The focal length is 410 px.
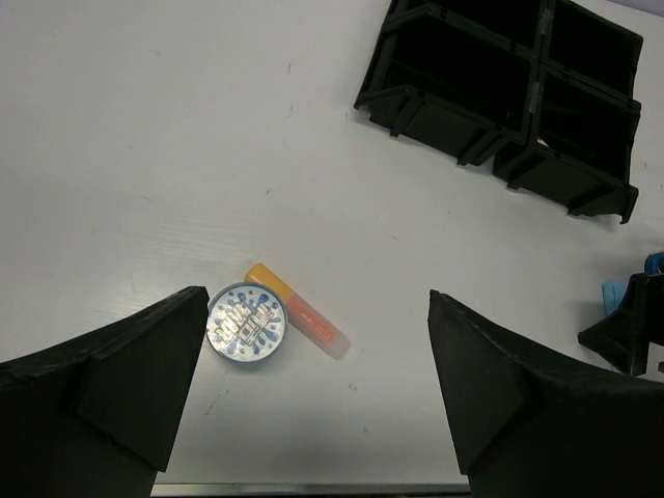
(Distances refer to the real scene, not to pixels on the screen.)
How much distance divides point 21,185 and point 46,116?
0.073 meters

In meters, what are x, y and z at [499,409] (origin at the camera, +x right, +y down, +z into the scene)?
(0.035, 0.033, 0.084)

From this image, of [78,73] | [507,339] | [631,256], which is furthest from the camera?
[631,256]

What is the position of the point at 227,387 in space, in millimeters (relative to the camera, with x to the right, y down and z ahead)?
(-93, 120, 362)

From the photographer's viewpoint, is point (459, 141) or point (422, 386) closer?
point (422, 386)

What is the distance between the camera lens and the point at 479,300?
44.5cm

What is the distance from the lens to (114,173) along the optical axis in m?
0.389

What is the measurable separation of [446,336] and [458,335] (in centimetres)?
1.2

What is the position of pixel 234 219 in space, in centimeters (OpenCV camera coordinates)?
(-9.6, -3.3, 40.4)

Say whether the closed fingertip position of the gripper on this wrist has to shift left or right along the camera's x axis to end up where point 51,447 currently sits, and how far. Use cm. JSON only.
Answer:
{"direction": "left", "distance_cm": 4.2}

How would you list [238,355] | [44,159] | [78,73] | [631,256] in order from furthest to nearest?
[631,256], [78,73], [44,159], [238,355]

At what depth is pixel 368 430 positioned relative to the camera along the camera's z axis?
1.249 feet

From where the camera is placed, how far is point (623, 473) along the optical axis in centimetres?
5.3

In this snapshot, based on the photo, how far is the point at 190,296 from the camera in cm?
13.4

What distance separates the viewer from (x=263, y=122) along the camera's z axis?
441mm

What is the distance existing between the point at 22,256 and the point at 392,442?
37.2cm

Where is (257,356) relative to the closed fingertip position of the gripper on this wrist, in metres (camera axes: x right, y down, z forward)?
(-0.050, 0.062, 0.160)

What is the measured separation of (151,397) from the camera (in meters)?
0.106

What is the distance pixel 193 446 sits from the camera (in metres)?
0.343

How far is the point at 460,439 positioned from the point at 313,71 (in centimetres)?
45.4

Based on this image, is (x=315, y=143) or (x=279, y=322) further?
(x=315, y=143)

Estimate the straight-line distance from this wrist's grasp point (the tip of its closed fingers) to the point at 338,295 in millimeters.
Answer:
261

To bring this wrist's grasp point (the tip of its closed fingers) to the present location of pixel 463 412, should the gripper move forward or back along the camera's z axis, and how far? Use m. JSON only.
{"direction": "back", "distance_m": 0.042}

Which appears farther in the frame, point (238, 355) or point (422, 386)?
point (422, 386)

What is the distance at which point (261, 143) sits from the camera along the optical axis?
17.09 inches

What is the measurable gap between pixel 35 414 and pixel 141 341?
35 millimetres

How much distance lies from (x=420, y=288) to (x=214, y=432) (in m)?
0.242
